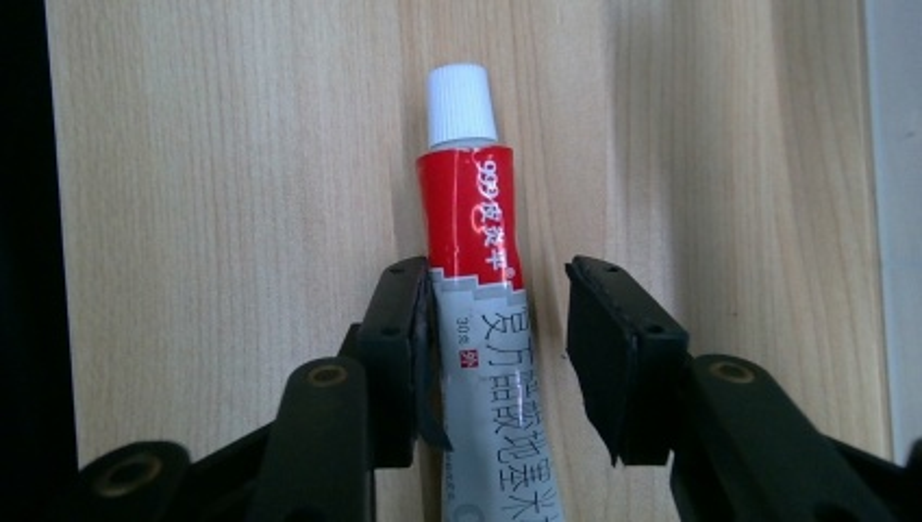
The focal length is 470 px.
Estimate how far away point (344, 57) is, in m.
0.112
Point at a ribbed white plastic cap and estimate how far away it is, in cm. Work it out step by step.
Position in the image: (459, 85)
Endpoints: (429, 107), (490, 100)
Apparent size = √((490 - 429)² + (107 - 100)²) = 61 px
Real size ≈ 1.3 cm
Depth = focal length · real size / apparent size = 470 · 1.3 / 61 = 10.0 cm
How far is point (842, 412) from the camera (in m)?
0.116
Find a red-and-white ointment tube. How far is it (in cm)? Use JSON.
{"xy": [496, 477], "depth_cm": 8.5}
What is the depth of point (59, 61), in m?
0.110
